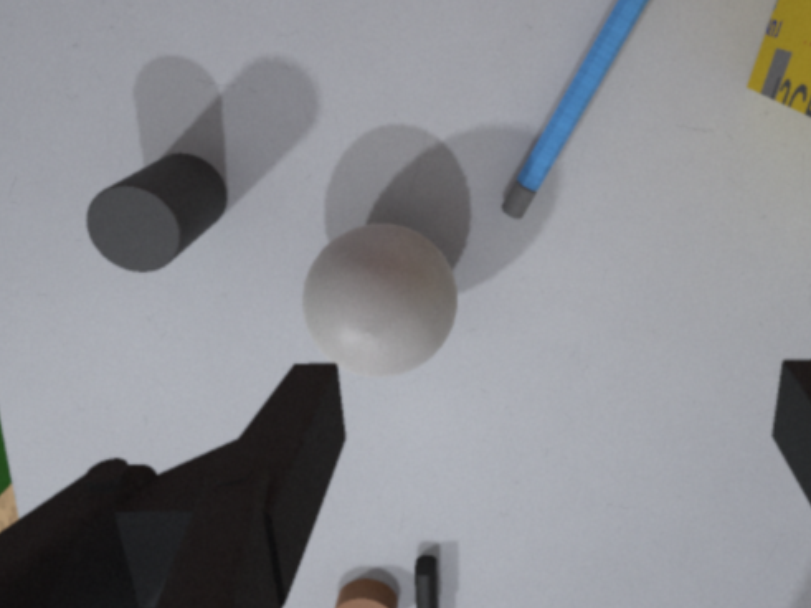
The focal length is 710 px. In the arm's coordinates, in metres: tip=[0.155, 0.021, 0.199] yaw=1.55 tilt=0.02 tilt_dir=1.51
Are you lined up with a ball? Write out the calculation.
Ball: pixel (380, 301)
Going straight down, the gripper lands at: (524, 153)
Error right in the image ≈ -0.050 m
Error up in the image ≈ -0.036 m
Image right, in the arm's axes = (cos(yaw), sin(yaw)) = (cos(1.55), sin(1.55)) = (0.021, 1.000)
Image up, in the arm's axes = (-sin(yaw), cos(yaw)) = (-1.000, 0.021)
Move = error right · image right + error up · image up = -0.050 · (0.021, 1.000) + (-0.036) · (-1.000, 0.021) = (0.035, -0.051) m
New position = tip + move = (0.155, 0.021) + (0.035, -0.051) = (0.190, -0.030) m
Distance to move = √(0.035² + (-0.051)²) = 0.062 m
Lined up (within 0.02 m)? 0.062 ≥ 0.02, so no
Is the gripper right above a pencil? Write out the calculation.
Pencil: pixel (602, 53)
Going straight down, the gripper lands at: (524, 153)
Error right in the image ≈ 0.027 m
Error up in the image ≈ 0.038 m
Image right, in the arm's axes = (cos(yaw), sin(yaw)) = (cos(1.55), sin(1.55)) = (0.021, 1.000)
Image up, in the arm's axes = (-sin(yaw), cos(yaw)) = (-1.000, 0.021)
Move = error right · image right + error up · image up = 0.027 · (0.021, 1.000) + 0.038 · (-1.000, 0.021) = (-0.037, 0.028) m
New position = tip + move = (0.155, 0.021) + (-0.037, 0.028) = (0.118, 0.049) m
Distance to move = √((-0.037)² + 0.028²) = 0.046 m
Lined up (within 0.02 m)? 0.046 ≥ 0.02, so no
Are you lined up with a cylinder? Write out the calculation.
Cylinder: pixel (156, 212)
Going straight down, the gripper lands at: (524, 153)
Error right in the image ≈ -0.124 m
Error up in the image ≈ -0.007 m
Image right, in the arm's axes = (cos(yaw), sin(yaw)) = (cos(1.55), sin(1.55)) = (0.021, 1.000)
Image up, in the arm's axes = (-sin(yaw), cos(yaw)) = (-1.000, 0.021)
Move = error right · image right + error up · image up = -0.124 · (0.021, 1.000) + (-0.007) · (-1.000, 0.021) = (0.004, -0.124) m
New position = tip + move = (0.155, 0.021) + (0.004, -0.124) = (0.159, -0.103) m
Distance to move = √(0.004² + (-0.124)²) = 0.124 m
Lined up (within 0.02 m)? 0.124 ≥ 0.02, so no
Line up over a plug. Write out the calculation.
Plug: pixel (426, 593)
Going straight down, the gripper lands at: (524, 153)
Error right in the image ≈ -0.049 m
Error up in the image ≈ -0.208 m
Image right, in the arm's axes = (cos(yaw), sin(yaw)) = (cos(1.55), sin(1.55)) = (0.021, 1.000)
Image up, in the arm's axes = (-sin(yaw), cos(yaw)) = (-1.000, 0.021)
Move = error right · image right + error up · image up = -0.049 · (0.021, 1.000) + (-0.208) · (-1.000, 0.021) = (0.207, -0.053) m
New position = tip + move = (0.155, 0.021) + (0.207, -0.053) = (0.362, -0.032) m
Distance to move = √(0.207² + (-0.053)²) = 0.214 m
Lined up already (within 0.02 m)? 0.214 ≥ 0.02, so no
